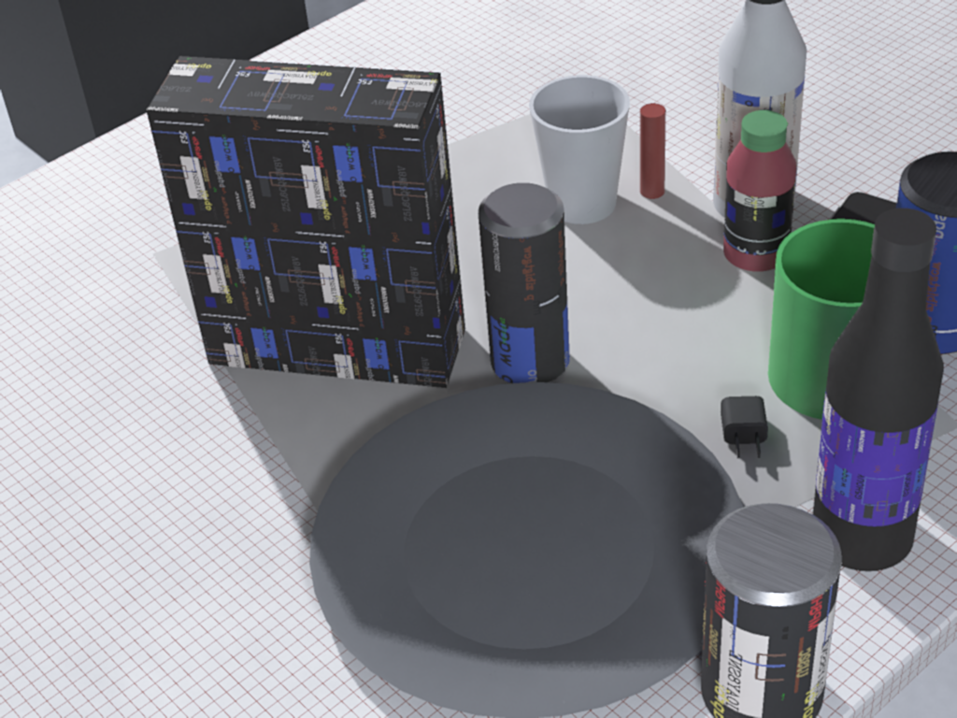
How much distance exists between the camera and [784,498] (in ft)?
3.268

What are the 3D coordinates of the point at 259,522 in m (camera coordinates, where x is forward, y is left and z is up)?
(1.011, 0.135, -0.100)

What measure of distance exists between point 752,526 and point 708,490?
16.4 centimetres

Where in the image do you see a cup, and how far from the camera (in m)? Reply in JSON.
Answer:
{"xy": [581, 152], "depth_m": 1.150}

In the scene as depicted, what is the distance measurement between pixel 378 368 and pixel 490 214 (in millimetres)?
146

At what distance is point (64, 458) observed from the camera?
1.063 m

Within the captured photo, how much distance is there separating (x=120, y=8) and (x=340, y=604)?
171.1 cm

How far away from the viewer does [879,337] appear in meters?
0.846

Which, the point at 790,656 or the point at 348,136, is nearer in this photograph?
the point at 790,656

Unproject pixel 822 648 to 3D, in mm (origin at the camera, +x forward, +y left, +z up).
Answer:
(832, -174, -147)

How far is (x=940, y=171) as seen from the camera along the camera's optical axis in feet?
3.357

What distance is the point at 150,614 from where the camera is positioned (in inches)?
37.94

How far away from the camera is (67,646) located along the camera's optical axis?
0.950 m

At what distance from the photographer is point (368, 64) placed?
1.379 m

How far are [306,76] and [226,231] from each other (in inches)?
4.42

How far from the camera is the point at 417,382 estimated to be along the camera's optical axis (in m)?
1.087

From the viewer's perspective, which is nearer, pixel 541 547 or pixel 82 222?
pixel 541 547

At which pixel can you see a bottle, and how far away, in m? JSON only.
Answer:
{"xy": [759, 193], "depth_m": 1.105}

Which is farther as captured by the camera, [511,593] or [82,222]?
[82,222]
